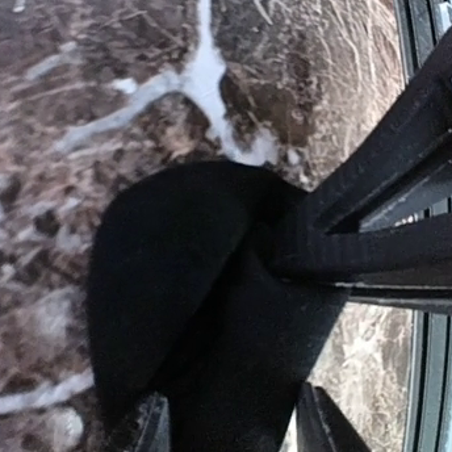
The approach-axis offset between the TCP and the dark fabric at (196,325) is 1.5 cm.
